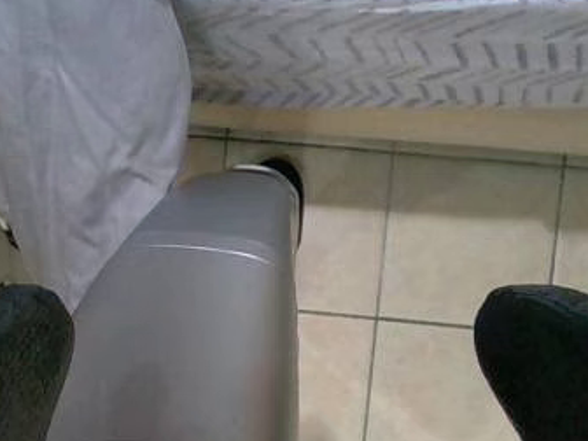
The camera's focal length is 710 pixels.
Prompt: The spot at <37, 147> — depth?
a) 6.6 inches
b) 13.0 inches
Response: b

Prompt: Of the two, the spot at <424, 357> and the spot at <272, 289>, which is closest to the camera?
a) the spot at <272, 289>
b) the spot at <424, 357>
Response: a

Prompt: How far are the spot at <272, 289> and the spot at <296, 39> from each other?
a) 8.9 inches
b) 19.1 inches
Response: a

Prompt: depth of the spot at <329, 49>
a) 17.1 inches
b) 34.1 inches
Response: a

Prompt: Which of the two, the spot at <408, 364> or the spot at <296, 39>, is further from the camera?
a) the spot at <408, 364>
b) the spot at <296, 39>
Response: a

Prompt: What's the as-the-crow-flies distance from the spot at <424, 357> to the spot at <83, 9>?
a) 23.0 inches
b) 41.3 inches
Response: a

